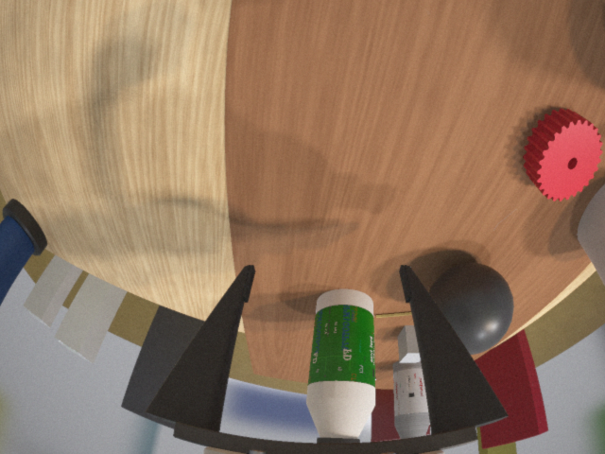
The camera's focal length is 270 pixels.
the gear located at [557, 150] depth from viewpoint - 8.8 centimetres.
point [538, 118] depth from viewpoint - 9.5 centimetres.
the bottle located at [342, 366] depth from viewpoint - 16.4 centimetres.
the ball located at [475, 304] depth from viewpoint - 13.1 centimetres.
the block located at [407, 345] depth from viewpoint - 22.8 centimetres.
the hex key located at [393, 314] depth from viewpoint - 22.8 centimetres.
